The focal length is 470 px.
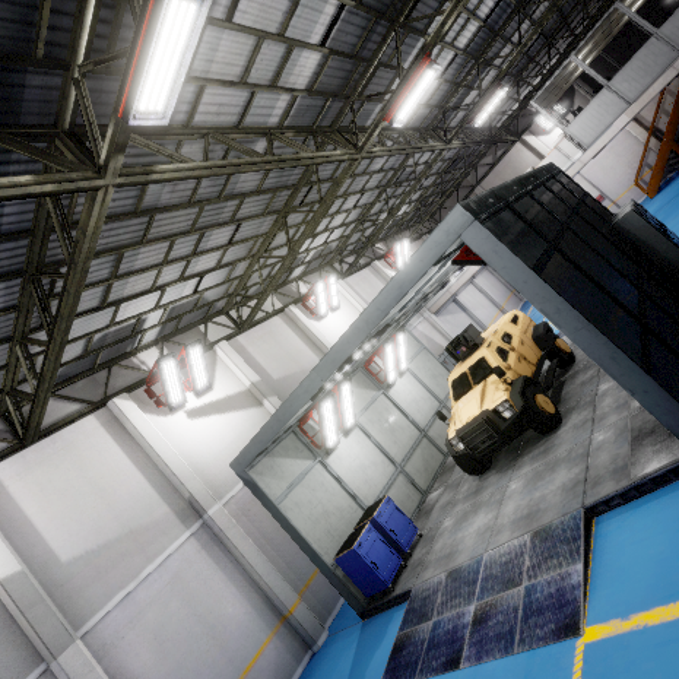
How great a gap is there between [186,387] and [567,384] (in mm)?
10453

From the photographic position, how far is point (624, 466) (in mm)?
7117

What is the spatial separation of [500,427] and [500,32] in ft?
45.7

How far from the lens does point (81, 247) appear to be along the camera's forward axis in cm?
684

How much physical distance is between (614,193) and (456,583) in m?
28.7

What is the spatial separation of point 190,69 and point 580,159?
17397 millimetres

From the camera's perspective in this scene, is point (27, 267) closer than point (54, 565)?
Yes

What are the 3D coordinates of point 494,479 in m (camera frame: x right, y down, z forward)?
(3.40, 3.08, 10.65)

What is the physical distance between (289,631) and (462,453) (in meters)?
5.92

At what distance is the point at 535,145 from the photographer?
2997 centimetres

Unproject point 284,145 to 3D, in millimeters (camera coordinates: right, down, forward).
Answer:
(-1381, -4787, 11237)

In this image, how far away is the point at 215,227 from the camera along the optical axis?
11630mm

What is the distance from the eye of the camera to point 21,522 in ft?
31.7

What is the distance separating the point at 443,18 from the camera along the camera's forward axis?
10111mm

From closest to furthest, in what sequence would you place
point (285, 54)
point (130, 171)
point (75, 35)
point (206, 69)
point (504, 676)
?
point (75, 35)
point (504, 676)
point (130, 171)
point (206, 69)
point (285, 54)

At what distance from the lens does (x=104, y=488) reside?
11.0 m

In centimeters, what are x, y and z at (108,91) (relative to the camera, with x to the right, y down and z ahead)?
(-333, -358, 644)

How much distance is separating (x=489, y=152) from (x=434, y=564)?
29036 mm

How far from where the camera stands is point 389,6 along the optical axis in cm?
1007

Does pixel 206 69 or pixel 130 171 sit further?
pixel 206 69

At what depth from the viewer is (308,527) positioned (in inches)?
432

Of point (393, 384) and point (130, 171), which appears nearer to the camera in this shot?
point (130, 171)

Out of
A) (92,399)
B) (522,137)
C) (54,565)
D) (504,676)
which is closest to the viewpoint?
(504,676)
